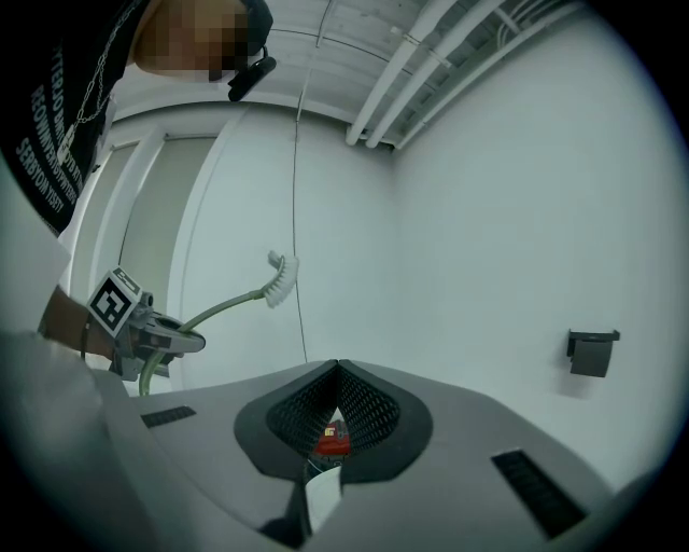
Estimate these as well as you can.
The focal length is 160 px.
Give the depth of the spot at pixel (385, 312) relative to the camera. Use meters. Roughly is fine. Approximately 1.16 m.
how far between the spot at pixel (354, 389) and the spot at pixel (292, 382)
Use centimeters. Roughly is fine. Around 4 cm.
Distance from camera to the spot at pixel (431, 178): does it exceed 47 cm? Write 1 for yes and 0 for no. 1
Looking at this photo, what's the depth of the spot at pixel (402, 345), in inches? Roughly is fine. Maybe 44 in.
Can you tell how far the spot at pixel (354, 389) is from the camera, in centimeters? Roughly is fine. Looks like 8 cm.
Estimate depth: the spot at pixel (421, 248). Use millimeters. About 1048 mm from the camera.
